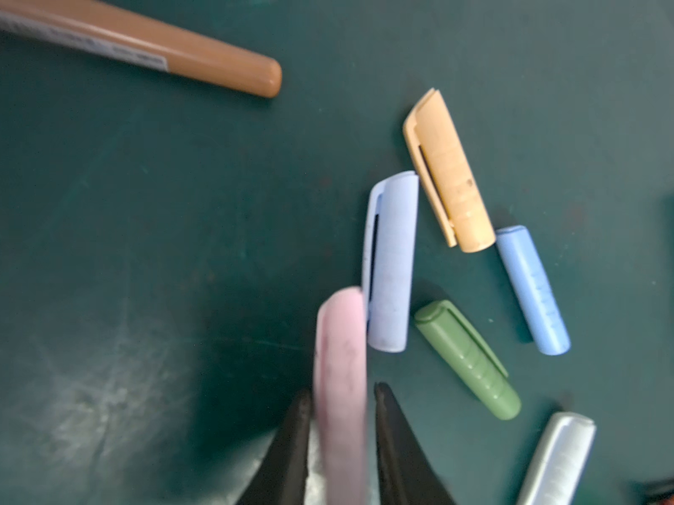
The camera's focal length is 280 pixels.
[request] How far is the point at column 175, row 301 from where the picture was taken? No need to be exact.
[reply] Looks like 87 millimetres.
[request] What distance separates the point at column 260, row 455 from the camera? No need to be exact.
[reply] Somewhere near 97 millimetres.
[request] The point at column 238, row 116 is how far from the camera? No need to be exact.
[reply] Around 90 millimetres.
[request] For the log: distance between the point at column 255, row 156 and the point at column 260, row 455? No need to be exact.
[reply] approx 93 millimetres
